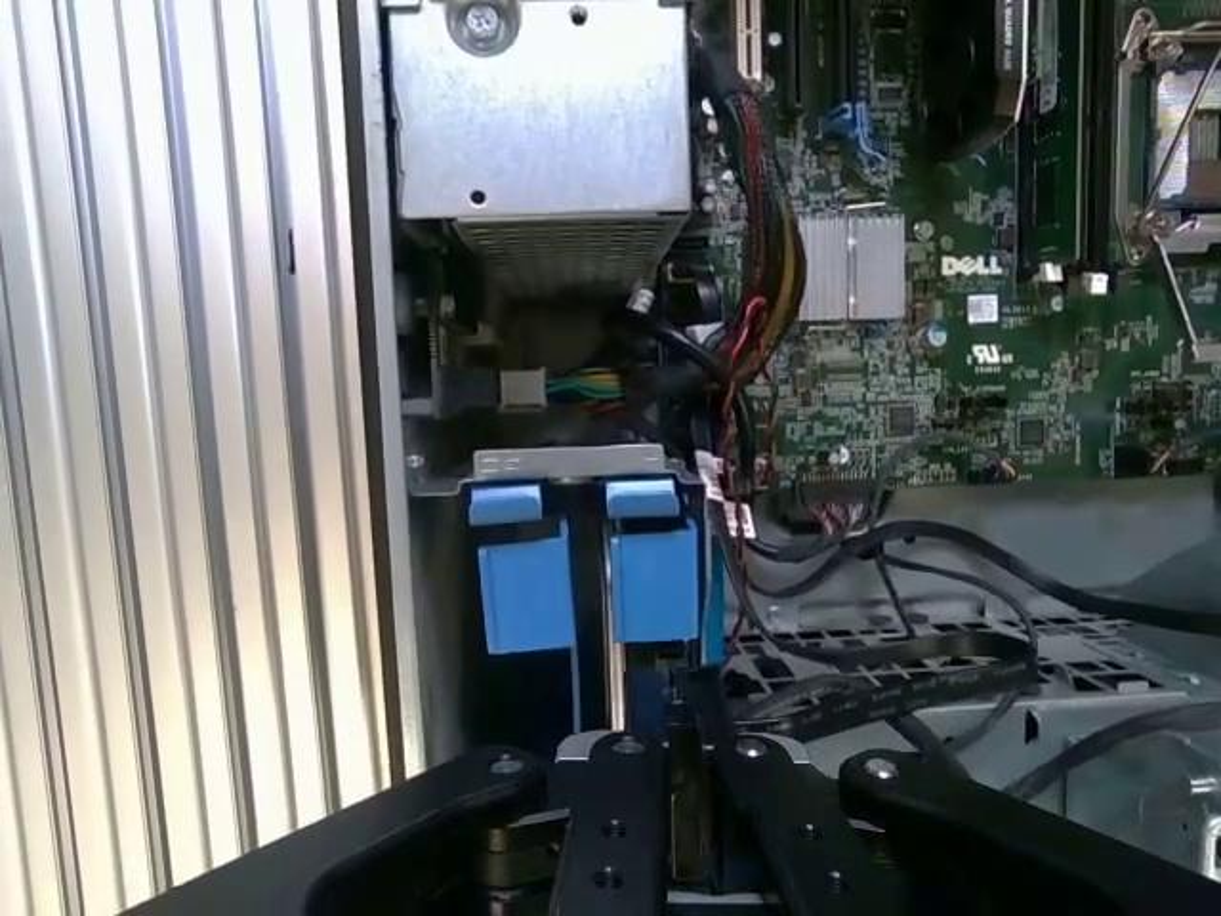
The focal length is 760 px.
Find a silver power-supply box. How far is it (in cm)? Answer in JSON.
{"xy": [544, 109], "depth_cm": 15.8}
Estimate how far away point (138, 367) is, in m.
0.315
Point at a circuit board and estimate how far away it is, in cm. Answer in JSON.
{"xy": [1071, 373], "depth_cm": 32.2}
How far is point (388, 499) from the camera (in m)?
0.162
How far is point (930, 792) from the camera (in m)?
0.090
